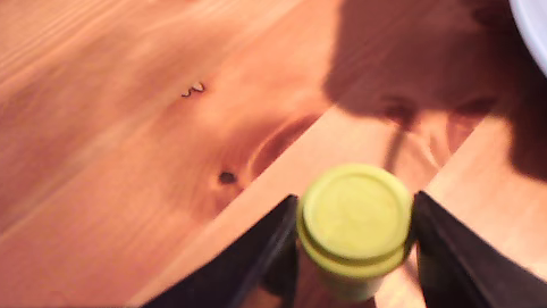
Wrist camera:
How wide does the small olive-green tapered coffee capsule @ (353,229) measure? Close to 2.8 cm.
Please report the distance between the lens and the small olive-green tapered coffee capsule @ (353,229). Estimated at 12.0 cm.
